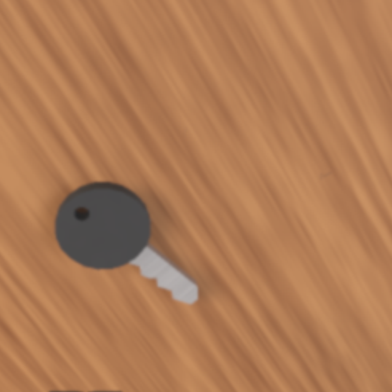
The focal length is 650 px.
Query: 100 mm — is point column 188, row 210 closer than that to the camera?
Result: no
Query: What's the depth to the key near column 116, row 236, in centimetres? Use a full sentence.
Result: The key near column 116, row 236 lies at roughly 17 cm from the camera.
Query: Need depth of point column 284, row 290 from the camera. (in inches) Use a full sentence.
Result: The estimated depth of point column 284, row 290 from the camera is 7 in.
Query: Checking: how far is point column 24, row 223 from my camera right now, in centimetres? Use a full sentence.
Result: Point column 24, row 223 lies at roughly 17 cm from the camera.
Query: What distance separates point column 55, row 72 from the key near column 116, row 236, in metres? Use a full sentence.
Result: distance from point column 55, row 72 to the key near column 116, row 236 is roughly 0.05 m
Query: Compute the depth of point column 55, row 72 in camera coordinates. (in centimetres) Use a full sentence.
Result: Point column 55, row 72 appears at a camera distance of 15 cm.
